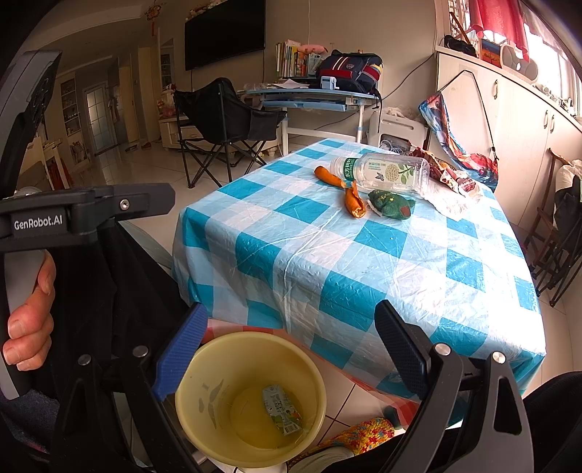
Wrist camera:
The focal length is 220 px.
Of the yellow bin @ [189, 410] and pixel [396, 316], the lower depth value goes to pixel [396, 316].
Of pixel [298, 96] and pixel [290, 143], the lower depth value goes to pixel [298, 96].
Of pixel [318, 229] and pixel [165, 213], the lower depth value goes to pixel [165, 213].
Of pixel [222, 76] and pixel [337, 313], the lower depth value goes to pixel [337, 313].
